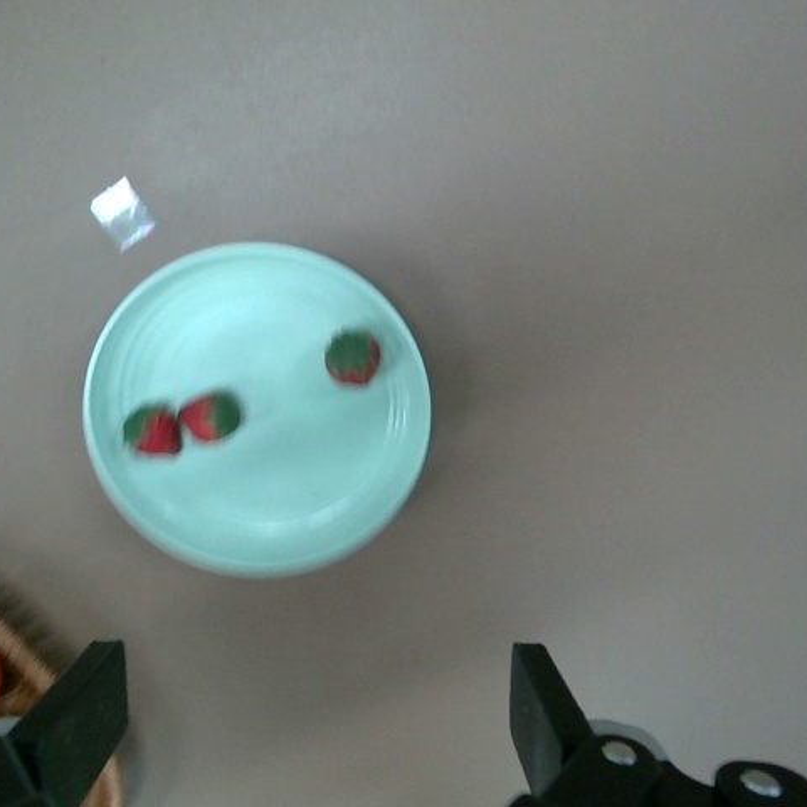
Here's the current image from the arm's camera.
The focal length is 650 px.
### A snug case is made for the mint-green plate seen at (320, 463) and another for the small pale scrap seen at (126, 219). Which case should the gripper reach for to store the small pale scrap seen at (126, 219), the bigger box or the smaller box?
the smaller box

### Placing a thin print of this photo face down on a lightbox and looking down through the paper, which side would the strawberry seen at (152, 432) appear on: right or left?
right

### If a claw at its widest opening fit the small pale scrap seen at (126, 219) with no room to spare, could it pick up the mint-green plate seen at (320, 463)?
no

